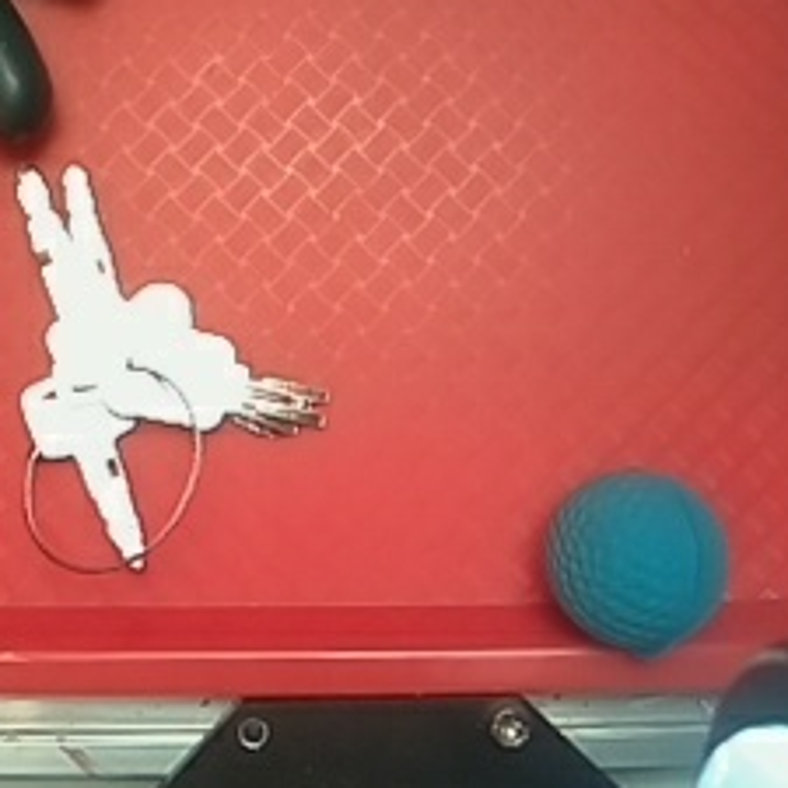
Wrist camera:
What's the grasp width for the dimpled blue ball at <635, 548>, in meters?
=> 0.041
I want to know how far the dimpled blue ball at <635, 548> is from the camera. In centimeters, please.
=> 26.5
